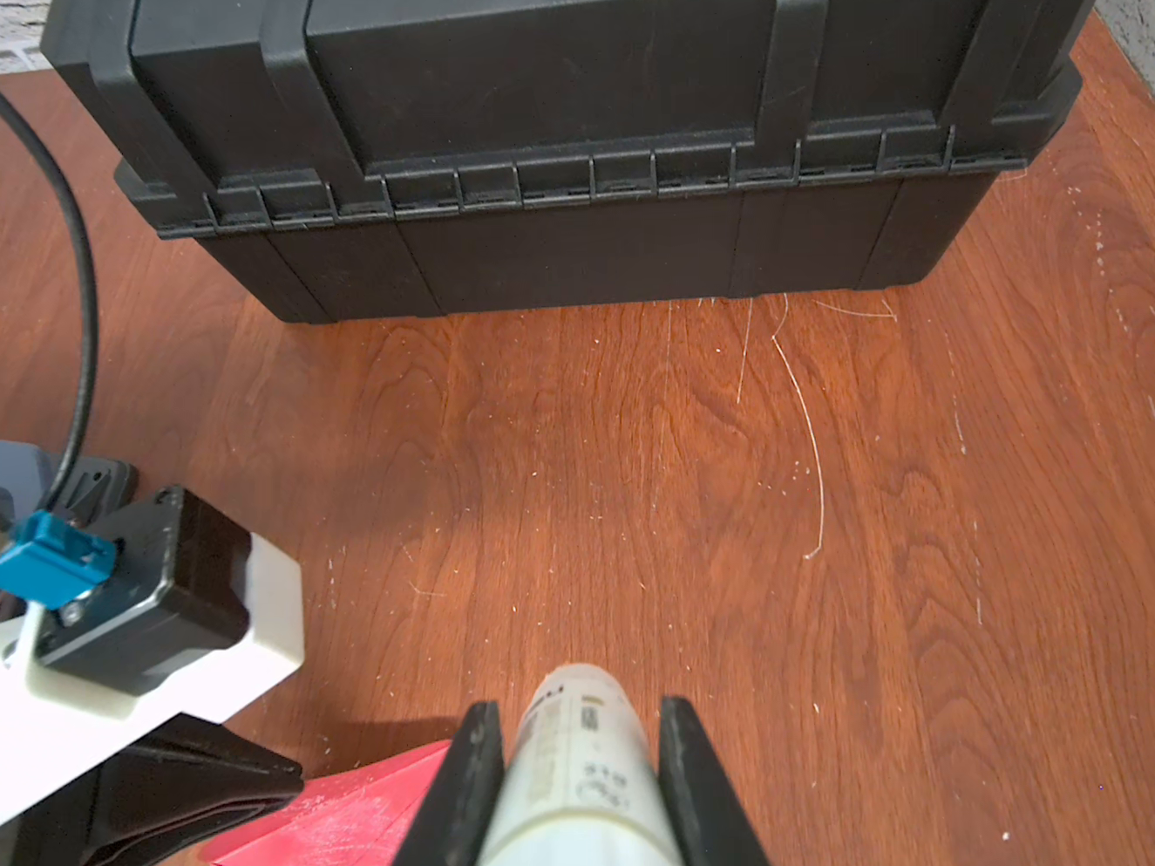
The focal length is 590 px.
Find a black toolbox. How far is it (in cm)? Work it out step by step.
Location: (496, 98)
Edges: (86, 106), (1070, 106)
Size in pixels = 1070 - 86 = 984 px
Actual size ≈ 38.4 cm
Distance from the camera = focal length × actual size / size in pixels = 590 × 38.4 / 984 = 23.0 cm
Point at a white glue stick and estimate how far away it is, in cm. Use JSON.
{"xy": [577, 865], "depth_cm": 5.2}
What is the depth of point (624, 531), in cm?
28.4
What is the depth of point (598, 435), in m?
0.31
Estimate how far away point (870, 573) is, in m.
0.26
